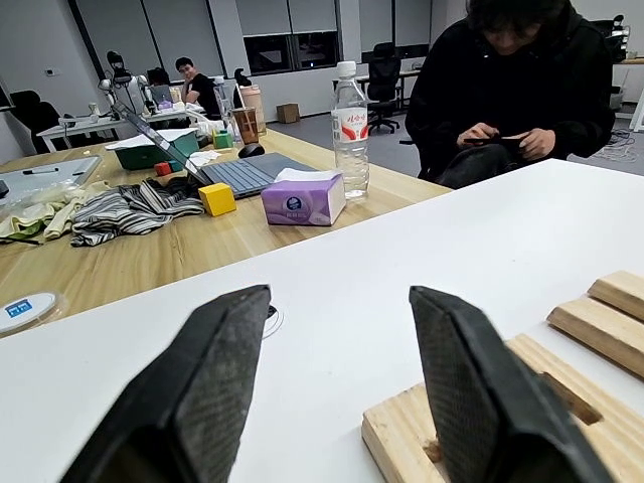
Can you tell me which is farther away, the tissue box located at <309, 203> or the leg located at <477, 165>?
the leg
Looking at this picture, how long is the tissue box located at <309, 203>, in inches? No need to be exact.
5 in
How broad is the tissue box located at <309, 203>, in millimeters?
72 mm
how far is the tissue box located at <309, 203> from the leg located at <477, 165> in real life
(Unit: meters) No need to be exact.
0.55 m
